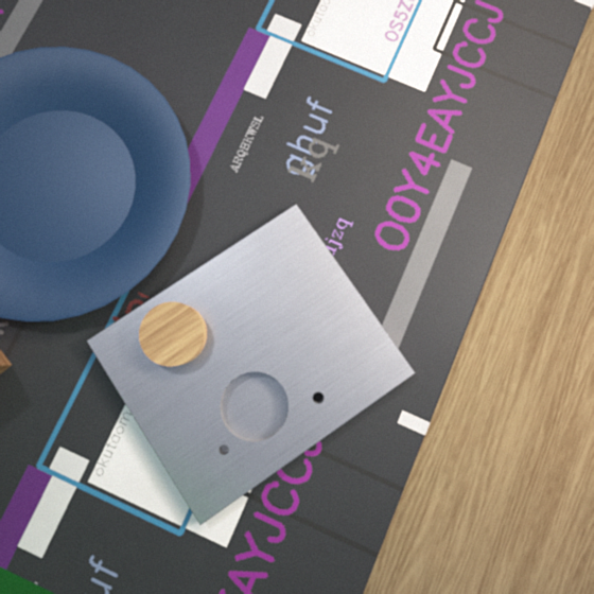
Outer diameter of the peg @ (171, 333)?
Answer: 47mm
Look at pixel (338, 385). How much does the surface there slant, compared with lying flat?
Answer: 0 deg
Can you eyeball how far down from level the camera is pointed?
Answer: 83 deg
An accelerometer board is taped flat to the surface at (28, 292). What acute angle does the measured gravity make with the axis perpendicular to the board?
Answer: 13 deg
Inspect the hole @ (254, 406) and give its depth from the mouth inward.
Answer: 9mm
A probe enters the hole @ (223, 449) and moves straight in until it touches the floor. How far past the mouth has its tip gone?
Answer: 8mm
